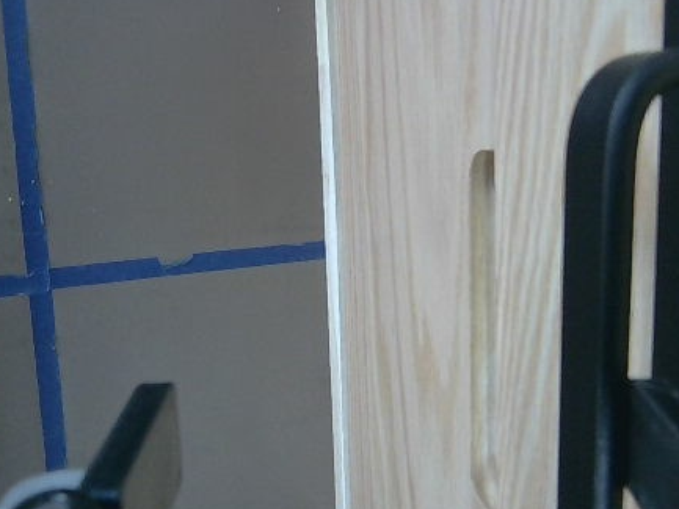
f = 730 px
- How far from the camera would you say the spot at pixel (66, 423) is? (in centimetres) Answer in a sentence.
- The spot at pixel (66, 423) sits about 35.2 centimetres away.
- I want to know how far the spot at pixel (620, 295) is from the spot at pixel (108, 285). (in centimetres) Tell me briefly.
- approx 26.6 centimetres
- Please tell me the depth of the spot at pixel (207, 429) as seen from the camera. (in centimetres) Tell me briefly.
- 37.7 centimetres.
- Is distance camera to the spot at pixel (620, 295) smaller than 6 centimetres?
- No.
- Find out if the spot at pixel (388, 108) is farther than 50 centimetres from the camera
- No.
